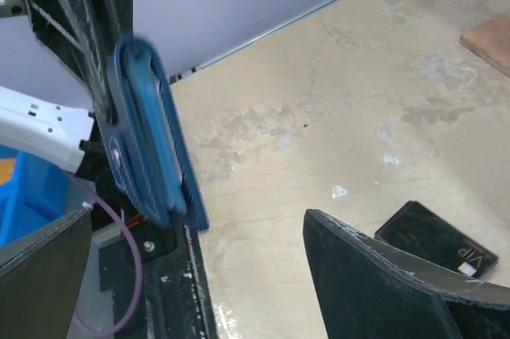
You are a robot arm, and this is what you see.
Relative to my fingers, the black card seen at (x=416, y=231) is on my right.
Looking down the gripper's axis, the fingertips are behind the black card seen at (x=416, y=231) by 0.120 m.
